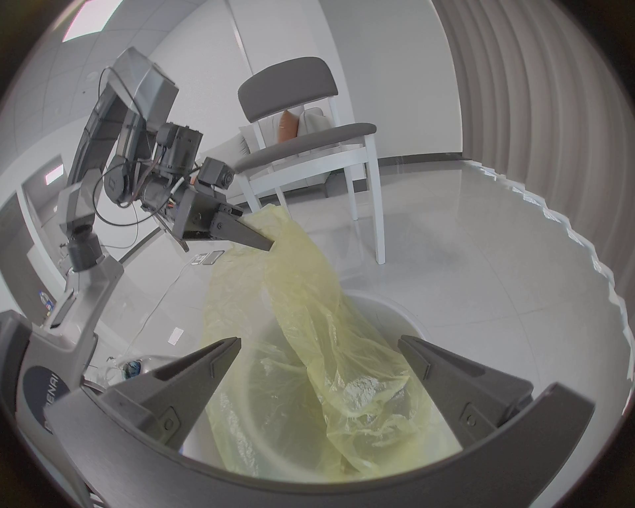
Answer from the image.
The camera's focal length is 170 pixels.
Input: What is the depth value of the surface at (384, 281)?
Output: Around 536 millimeters
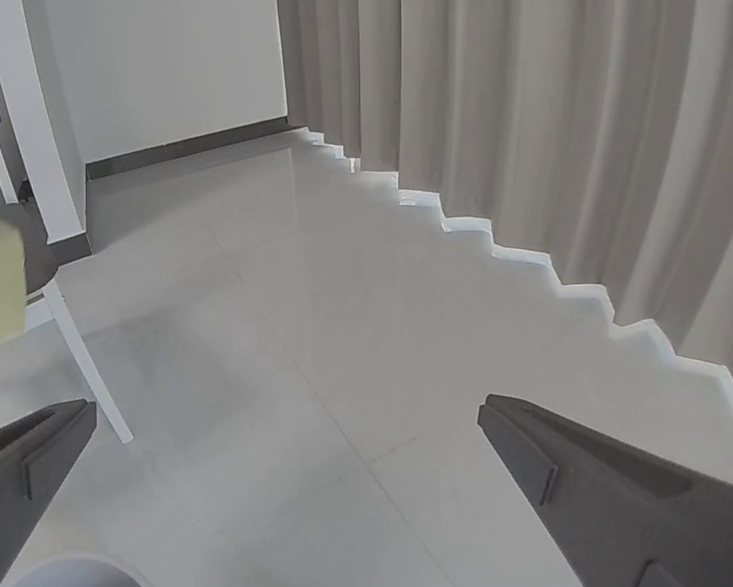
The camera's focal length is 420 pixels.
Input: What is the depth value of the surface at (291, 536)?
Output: Around 671 millimeters
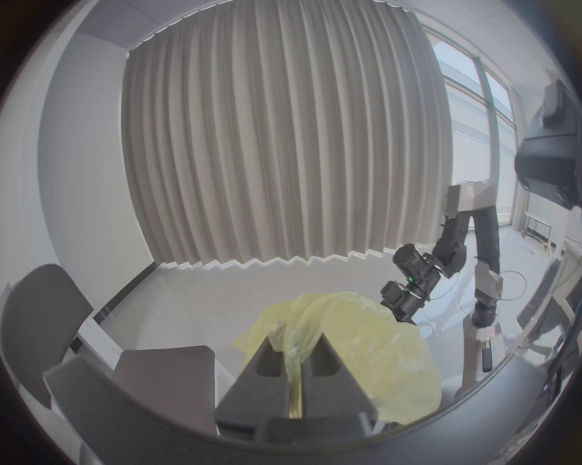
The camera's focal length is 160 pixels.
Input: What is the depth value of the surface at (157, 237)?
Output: Around 1476 millimeters
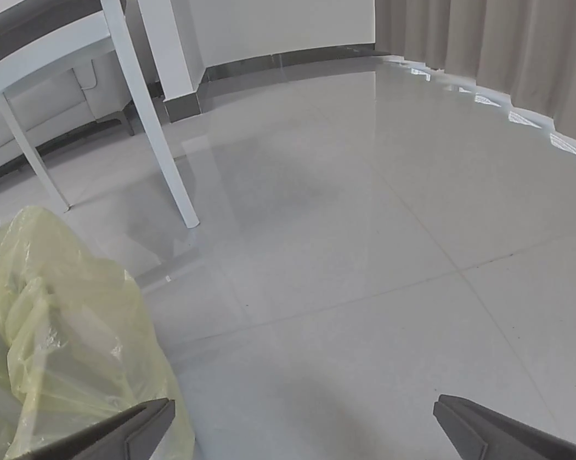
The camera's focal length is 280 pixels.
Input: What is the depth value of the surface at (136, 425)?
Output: Around 64 millimeters
